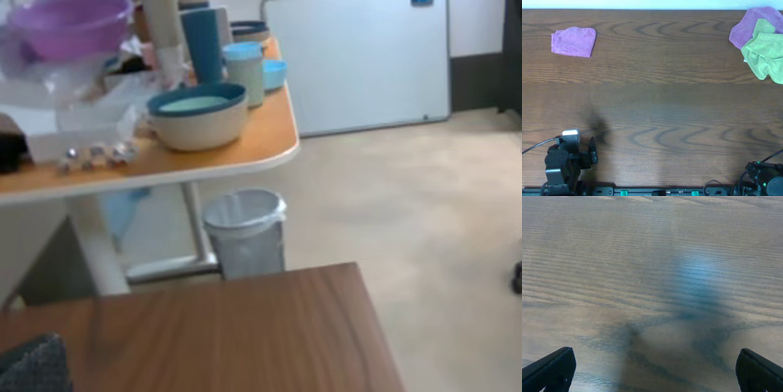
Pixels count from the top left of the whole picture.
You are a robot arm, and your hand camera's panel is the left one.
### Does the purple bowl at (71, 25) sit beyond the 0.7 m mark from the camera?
yes

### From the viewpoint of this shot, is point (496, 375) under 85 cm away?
no

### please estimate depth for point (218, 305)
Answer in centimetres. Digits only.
48.5

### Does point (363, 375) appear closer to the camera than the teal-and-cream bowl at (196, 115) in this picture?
yes

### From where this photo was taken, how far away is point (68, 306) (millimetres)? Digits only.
518

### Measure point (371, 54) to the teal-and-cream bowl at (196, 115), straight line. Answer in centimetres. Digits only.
234.8

